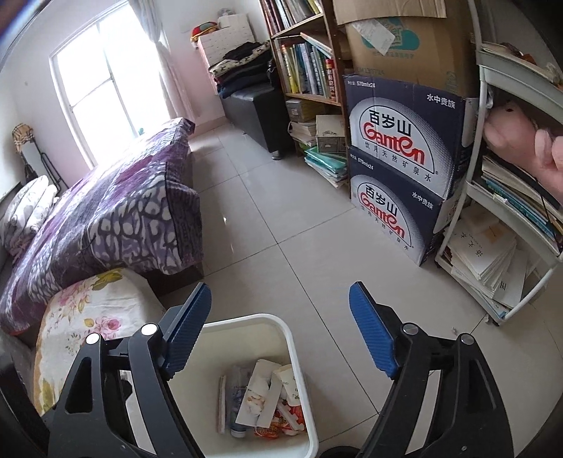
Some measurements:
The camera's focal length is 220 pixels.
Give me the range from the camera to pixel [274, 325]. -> Approximately 27.5 centimetres.
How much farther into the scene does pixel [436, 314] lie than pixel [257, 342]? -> Approximately 11.7 centimetres.
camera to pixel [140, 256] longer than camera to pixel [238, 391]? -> Yes
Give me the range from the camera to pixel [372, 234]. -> 67.0 centimetres.
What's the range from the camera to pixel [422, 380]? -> 4.4 centimetres from the camera.
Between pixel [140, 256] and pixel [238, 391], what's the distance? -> Close to 40.8 centimetres.
